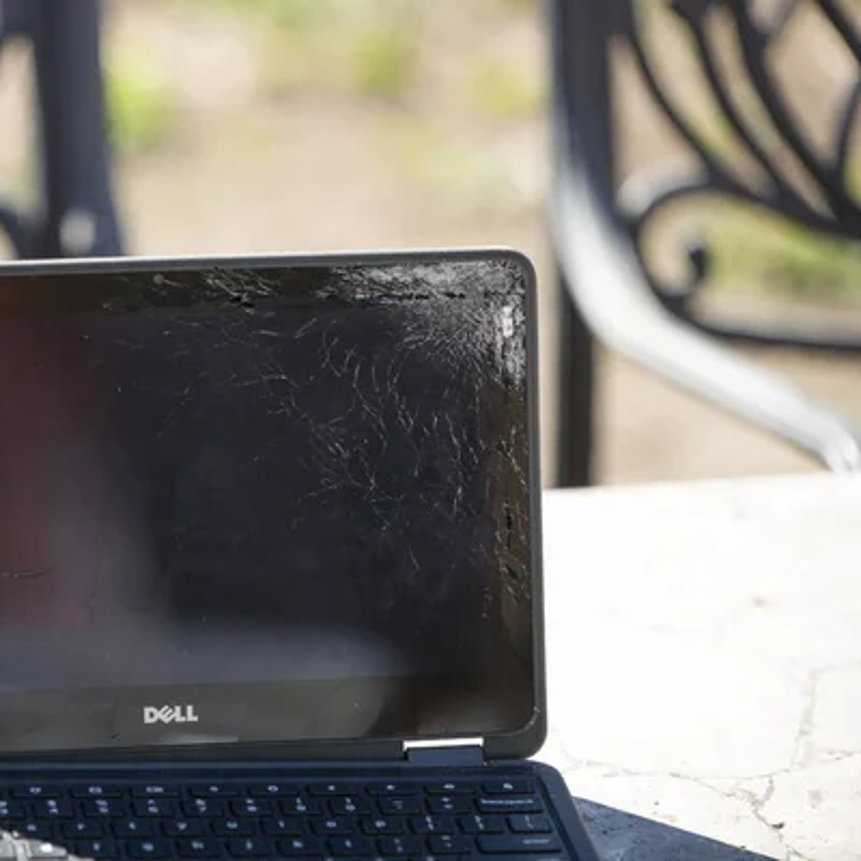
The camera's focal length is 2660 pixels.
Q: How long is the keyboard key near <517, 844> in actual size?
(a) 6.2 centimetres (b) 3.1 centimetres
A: (b)
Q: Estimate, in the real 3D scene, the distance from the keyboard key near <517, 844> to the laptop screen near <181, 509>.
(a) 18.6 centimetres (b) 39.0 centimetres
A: (a)
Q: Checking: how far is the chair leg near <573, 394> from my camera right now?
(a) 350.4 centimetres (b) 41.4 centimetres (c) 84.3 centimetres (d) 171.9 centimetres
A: (d)
